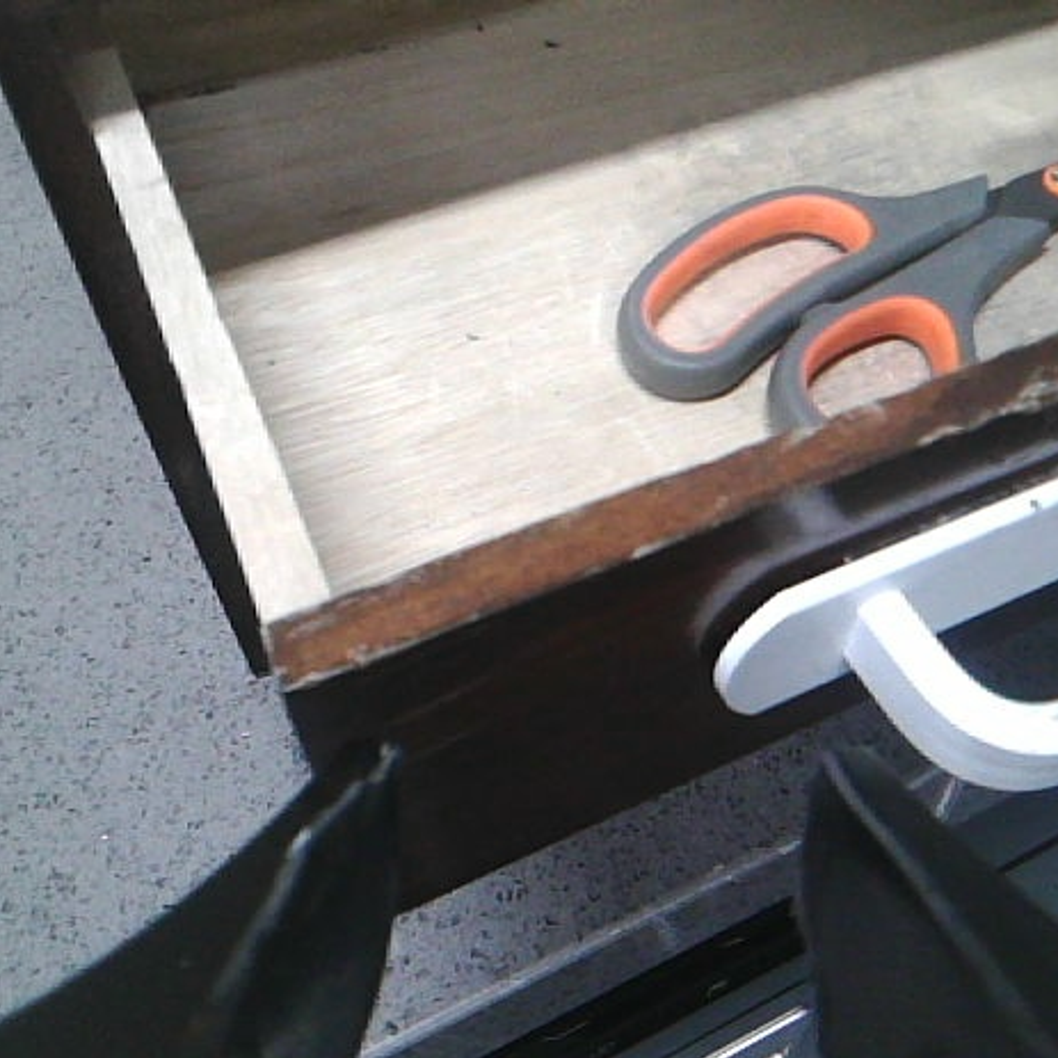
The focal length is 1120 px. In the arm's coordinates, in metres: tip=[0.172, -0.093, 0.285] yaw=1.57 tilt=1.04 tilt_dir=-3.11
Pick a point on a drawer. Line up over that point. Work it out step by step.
Drawer: pixel (560, 620)
Spot straight below the gripper: (605, 1018)
Error right in the image ≈ -0.005 m
Error up in the image ≈ 0.025 m
Image right, in the arm's axes = (cos(yaw), sin(yaw)) = (cos(1.57), sin(1.57)) = (0.001, 1.000)
Image up, in the arm's axes = (-sin(yaw), cos(yaw)) = (-1.000, 0.001)
Move = error right × image right + error up × image up = -0.005 × (0.001, 1.000) + 0.025 × (-1.000, 0.001) = (-0.025, -0.005) m
New position = tip + move = (0.172, -0.093) + (-0.025, -0.005) = (0.147, -0.098) m
Length of the move = √((-0.025)² + (-0.005)²) = 0.025 m
Lined up already (within 0.02 m)? 0.025 ≥ 0.02, so no
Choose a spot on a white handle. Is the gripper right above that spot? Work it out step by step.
White handle: pixel (1015, 620)
Spot straight below the gripper: (605, 1018)
Error right in the image ≈ 0.068 m
Error up in the image ≈ 0.056 m
Image right, in the arm's axes = (cos(yaw), sin(yaw)) = (cos(1.57), sin(1.57)) = (0.001, 1.000)
Image up, in the arm's axes = (-sin(yaw), cos(yaw)) = (-1.000, 0.001)
Move = error right × image right + error up × image up = 0.068 × (0.001, 1.000) + 0.056 × (-1.000, 0.001) = (-0.056, 0.068) m
New position = tip + move = (0.172, -0.093) + (-0.056, 0.068) = (0.116, -0.025) m
Length of the move = √((-0.056)² + 0.068²) = 0.088 m
Lined up (within 0.02 m)? 0.088 ≥ 0.02, so no
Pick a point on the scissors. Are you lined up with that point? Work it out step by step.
Scissors: pixel (901, 261)
Spot straight below the gripper: (605, 1018)
Error right in the image ≈ 0.069 m
Error up in the image ≈ 0.166 m
Image right, in the arm's axes = (cos(yaw), sin(yaw)) = (cos(1.57), sin(1.57)) = (0.001, 1.000)
Image up, in the arm's axes = (-sin(yaw), cos(yaw)) = (-1.000, 0.001)
Move = error right × image right + error up × image up = 0.069 × (0.001, 1.000) + 0.166 × (-1.000, 0.001) = (-0.166, 0.069) m
New position = tip + move = (0.172, -0.093) + (-0.166, 0.069) = (0.006, -0.024) m
Length of the move = √((-0.166)² + 0.069²) = 0.180 m
Lined up (within 0.02 m)? 0.180 ≥ 0.02, so no
